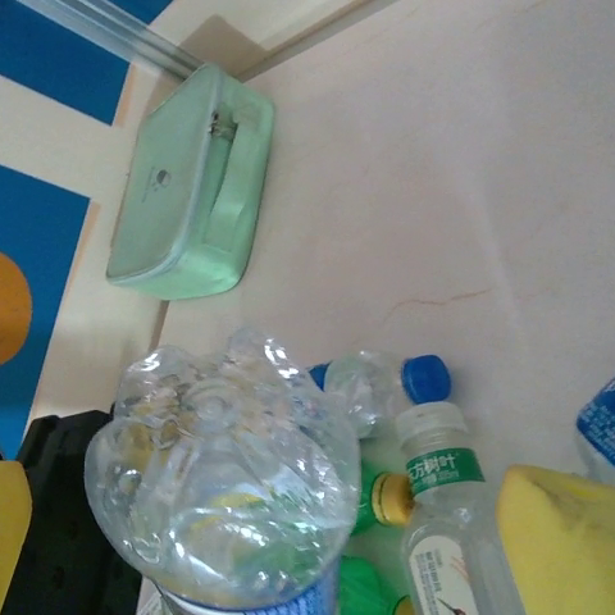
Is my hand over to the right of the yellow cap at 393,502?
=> No.
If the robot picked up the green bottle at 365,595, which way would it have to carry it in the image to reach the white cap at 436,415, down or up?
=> Up.
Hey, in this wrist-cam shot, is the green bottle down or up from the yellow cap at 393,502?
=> Down.
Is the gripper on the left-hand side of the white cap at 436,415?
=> Yes.
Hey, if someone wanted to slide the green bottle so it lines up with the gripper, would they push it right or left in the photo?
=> Left.
